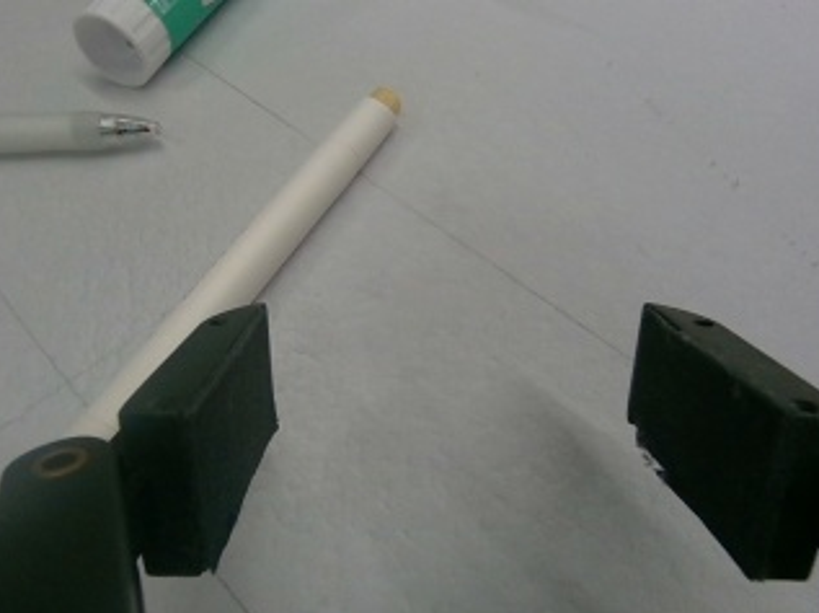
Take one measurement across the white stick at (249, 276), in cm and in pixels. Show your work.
True size ≈ 1.2 cm
Edges: (225, 254), (263, 289)
Apparent size = sqrt((263 - 225)^2 + (289 - 254)^2) = 52 px
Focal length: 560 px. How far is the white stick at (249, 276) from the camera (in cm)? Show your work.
Distance from the camera = focal length * true size / apparent size = 560 * 1.2 / 52 = 12.9 cm
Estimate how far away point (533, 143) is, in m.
0.171
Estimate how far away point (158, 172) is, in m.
0.166
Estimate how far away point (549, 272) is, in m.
0.145
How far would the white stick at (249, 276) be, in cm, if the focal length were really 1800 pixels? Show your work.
Distance from the camera = focal length * true size / apparent size = 1800 * 1.2 / 52 = 41.5 cm
